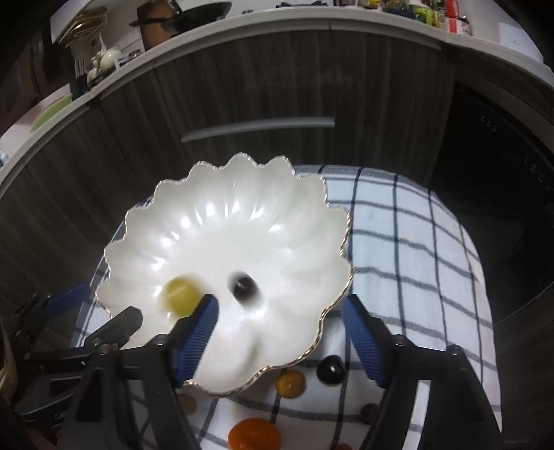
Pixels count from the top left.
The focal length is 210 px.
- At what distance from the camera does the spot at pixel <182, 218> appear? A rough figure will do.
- 11 inches
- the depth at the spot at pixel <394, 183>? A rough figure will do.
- 12 inches
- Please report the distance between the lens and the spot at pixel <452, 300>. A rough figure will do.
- 7 inches
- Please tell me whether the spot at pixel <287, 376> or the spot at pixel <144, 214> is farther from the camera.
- The spot at pixel <144, 214>
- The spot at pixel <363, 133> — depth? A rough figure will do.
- 25 inches
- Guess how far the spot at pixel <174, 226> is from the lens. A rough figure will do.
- 11 inches
